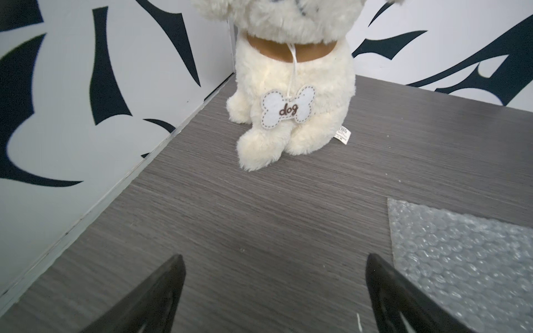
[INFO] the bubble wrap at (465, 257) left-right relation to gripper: right
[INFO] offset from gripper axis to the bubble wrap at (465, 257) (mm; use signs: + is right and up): 172, -56
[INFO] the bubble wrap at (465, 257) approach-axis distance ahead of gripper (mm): 48
